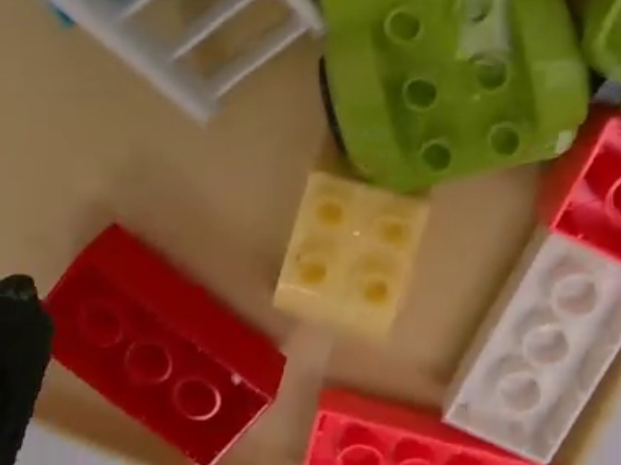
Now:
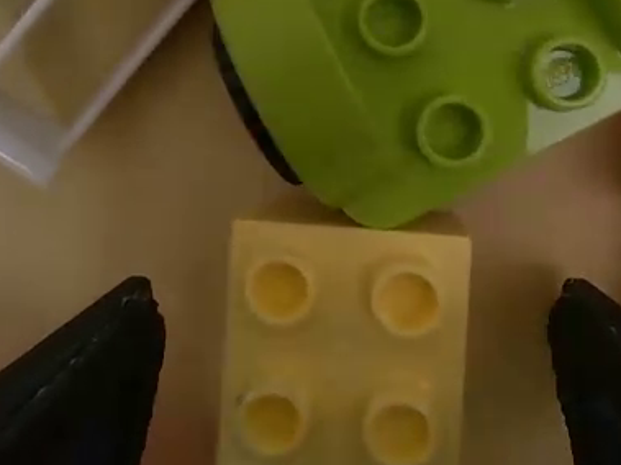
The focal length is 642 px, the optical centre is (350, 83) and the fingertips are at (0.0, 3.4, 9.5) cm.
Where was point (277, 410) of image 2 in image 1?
[314, 267]
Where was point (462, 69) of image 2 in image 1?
[451, 124]
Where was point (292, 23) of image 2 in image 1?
[365, 78]
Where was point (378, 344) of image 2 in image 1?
[372, 247]
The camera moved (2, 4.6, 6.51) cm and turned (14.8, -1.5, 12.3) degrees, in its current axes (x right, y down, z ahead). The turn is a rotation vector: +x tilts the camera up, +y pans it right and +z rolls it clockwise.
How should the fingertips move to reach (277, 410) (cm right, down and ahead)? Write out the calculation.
Match in image 1: (314, 267)
Lens distortion: small
Corrected for the turn = (314, 267) rotated by (-14.8, 1.5, -12.3) degrees = (392, 466)
Disparity in x = 392 − 277 = 115 px
Pixels from centre = 392 − 350 = 42 px
Depth = (focal length × move right − pixels from centre × move ahead) / disparity = (642 × 2 − 42 × 6.51) / 115 = (1284 − 273.42) / 115 = 1010.58 / 115 = 8.8 cm
Right of the camera = (x − centre x) × depth / focal length = (277 − 350) × 8.8 / 642 = -1.0 cm
Down from the camera = (y − centre y) × depth / focal length = (410 − 83) × 8.8 / 642 = 4.5 cm
Offset = (right, down, depth) − fingertips = (-1.0, 4.5, 8.8) − (0.0, 3.4, 9.5) = (-1.0, 1.1, -0.7) cm
If I closed now, would that point be between the fingertips? yes
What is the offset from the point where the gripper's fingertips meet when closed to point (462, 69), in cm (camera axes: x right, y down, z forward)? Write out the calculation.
Match in image 1: (451, 124)
Lens distortion: small
Corrected for the turn = (451, 124) rotated by (-14.8, 1.5, -12.3) degrees = (499, 270)
Disparity in y = 270 − 69 = 201 px
Pixels from centre = 270 − 83 = 187 px
Depth = (focal length × move down − pixels from centre × move ahead) / disparity = (642 × 4.6 − 187 × 6.51) / 201 = (2953.2 − 1217.37) / 201 = 1735.83 / 201 = 8.6 cm
Right of the camera = (x − centre x) × depth / focal length = (462 − 350) × 8.6 / 642 = 1.5 cm
Down from the camera = (y − centre y) × depth / focal length = (69 − 83) × 8.6 / 642 = -0.2 cm
Offset = (right, down, depth) − fingertips = (1.5, -0.2, 8.6) − (0.0, 3.4, 9.5) = (1.5, -3.6, -0.9) cm
If I closed now, would that point be between the fingertips? no
